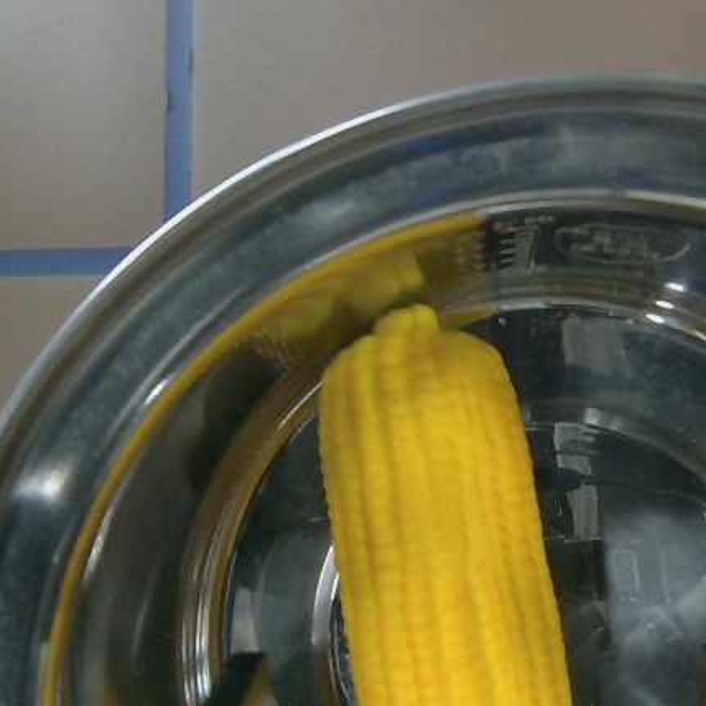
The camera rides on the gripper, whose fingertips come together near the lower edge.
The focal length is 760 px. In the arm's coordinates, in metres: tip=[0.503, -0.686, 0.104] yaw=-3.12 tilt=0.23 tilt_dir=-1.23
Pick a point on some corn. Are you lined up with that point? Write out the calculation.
Corn: at (455, 632)
Going straight down, the gripper lands at: (480, 667)
Offset right in the picture ~ -0.006 m
Offset up in the picture ~ 0.007 m
Picture right, in the arm's axes = (cos(yaw), sin(yaw)) = (cos(-3.12), sin(-3.12)) = (-1.000, -0.022)
Picture up, in the arm's axes = (-sin(yaw), cos(yaw)) = (0.022, -1.000)
Move = offset right * picture right + offset up * picture up = -0.006 * (-1.000, -0.022) + 0.007 * (0.022, -1.000) = (0.006, -0.007) m
New position = tip + move = (0.503, -0.686) + (0.006, -0.007) = (0.509, -0.693) m
Length of the move = sqrt(0.006**2 + (-0.007)**2) = 0.009 m
Lined up (within 0.02 m)? 0.009 < 0.02, so yes
